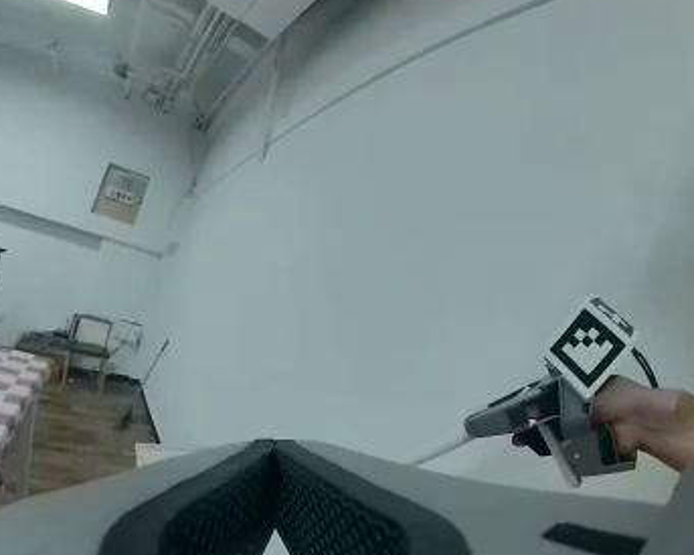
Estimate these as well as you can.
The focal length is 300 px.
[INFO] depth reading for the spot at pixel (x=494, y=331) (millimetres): 619
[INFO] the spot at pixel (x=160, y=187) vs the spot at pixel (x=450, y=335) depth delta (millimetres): 2118
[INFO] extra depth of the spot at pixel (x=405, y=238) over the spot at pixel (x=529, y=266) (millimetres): 245
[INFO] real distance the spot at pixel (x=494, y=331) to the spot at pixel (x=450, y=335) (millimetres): 98
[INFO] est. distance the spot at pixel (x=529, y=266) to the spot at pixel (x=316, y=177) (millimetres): 893
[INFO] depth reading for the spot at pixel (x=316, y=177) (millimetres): 1247
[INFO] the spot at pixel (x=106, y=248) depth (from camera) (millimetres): 2443
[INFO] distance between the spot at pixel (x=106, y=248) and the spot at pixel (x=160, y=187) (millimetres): 877
